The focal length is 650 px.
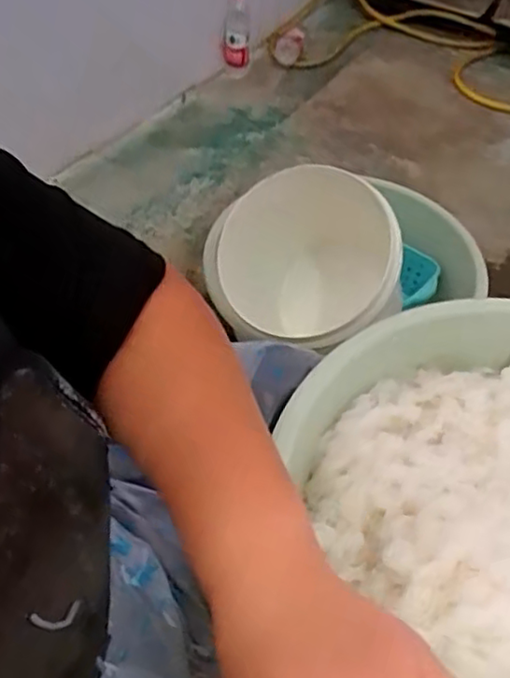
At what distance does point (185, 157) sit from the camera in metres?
1.58

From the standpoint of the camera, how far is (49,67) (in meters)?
1.69

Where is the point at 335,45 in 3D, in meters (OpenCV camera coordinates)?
(0.240, -0.858, 1.982)

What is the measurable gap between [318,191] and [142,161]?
66.1 cm

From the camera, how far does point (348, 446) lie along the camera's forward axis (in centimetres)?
61.0

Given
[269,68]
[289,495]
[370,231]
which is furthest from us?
[269,68]

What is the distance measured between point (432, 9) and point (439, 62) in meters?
0.20

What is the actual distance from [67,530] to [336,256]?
825mm

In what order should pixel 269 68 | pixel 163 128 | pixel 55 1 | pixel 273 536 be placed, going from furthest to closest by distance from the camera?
pixel 269 68 > pixel 163 128 > pixel 55 1 > pixel 273 536

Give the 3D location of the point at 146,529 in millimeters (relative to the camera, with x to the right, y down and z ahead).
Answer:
(-88, 154, 519)

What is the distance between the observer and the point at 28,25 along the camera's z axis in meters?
1.64

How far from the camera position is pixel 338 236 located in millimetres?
1043

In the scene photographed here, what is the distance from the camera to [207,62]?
1796 mm

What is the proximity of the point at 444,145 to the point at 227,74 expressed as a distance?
2.021 feet

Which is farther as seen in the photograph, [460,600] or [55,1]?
[55,1]

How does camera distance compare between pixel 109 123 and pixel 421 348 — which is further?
pixel 109 123

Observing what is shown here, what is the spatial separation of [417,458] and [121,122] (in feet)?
4.75

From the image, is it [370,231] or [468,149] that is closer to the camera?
[370,231]

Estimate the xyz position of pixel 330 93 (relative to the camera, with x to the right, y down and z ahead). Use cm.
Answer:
(20.7, -66.5, 182.8)

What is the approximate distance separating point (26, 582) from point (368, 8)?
2.16 m

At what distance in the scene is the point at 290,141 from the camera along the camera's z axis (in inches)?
65.67

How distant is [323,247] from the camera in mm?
1069

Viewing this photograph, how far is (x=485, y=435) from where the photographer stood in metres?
0.61
